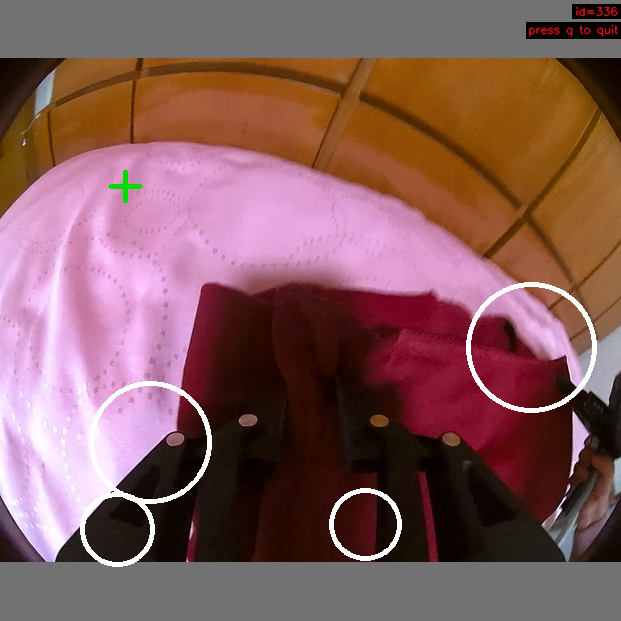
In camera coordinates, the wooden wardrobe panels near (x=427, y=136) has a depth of 9.8 inches.
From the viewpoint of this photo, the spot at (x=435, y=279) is 9.3 inches away.
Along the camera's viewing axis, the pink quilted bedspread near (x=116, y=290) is 4.8 inches out.
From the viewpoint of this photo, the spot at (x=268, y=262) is 6.9 inches away.
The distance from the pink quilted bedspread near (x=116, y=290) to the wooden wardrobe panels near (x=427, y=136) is 16.6 inches.
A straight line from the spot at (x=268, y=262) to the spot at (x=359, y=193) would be 6.9 inches long.
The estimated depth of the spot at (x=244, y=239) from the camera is 7.0 inches.
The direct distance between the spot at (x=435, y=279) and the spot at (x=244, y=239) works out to 8.0 inches.
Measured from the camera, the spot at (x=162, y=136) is 10.8 inches away.
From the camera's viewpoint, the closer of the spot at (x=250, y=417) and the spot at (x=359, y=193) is the spot at (x=250, y=417).
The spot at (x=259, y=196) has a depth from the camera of 8.1 inches.
